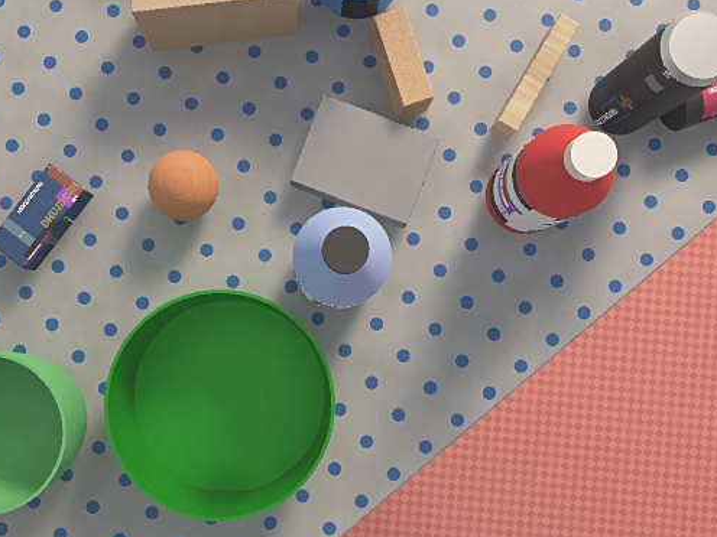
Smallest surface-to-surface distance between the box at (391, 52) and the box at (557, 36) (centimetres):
5.6cm
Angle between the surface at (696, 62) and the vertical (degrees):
90 deg
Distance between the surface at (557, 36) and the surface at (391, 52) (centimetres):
13.8cm
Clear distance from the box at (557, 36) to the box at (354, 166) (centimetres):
4.8cm
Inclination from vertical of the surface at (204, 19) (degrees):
0 deg
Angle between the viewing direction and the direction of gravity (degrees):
6 deg
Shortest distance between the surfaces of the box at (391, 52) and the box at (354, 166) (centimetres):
0.9cm
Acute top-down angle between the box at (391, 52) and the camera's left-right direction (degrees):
72 deg
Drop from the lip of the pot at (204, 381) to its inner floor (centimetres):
6.7cm
